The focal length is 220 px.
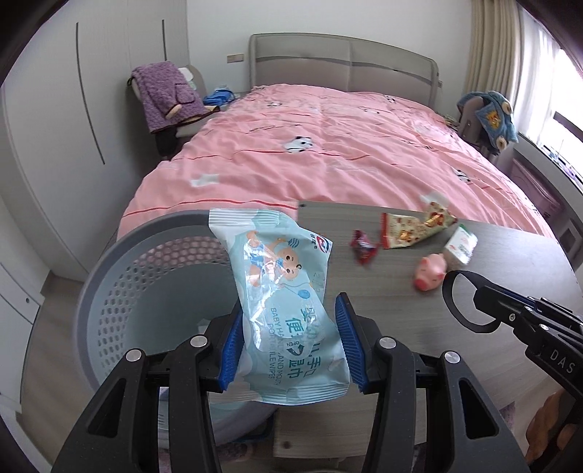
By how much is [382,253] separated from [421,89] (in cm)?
237.3

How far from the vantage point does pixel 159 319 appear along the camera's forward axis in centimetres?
31.1

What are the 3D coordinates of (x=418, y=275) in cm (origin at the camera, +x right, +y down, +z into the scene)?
(14.1, 3.0, 22.2)

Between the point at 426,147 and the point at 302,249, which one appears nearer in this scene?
the point at 302,249

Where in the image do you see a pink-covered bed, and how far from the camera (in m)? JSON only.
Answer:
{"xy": [346, 153], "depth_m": 0.598}

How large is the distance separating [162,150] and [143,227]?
122.2 cm

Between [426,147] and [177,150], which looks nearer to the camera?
[426,147]

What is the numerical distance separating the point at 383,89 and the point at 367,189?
76.17 inches

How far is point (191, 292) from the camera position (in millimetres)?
344

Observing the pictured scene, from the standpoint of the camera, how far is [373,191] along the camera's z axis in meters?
0.487

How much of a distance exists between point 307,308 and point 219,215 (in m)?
0.068

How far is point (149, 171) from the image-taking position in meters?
1.364

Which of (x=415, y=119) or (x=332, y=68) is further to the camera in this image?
(x=332, y=68)

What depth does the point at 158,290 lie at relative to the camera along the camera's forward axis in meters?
0.300

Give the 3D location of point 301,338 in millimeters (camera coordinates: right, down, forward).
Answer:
(4, 41, 97)

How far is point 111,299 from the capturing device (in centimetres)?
21.8

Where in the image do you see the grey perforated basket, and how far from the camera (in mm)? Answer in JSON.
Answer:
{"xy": [120, 291], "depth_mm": 236}

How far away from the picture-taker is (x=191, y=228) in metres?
0.272

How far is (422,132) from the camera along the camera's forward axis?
0.912 metres
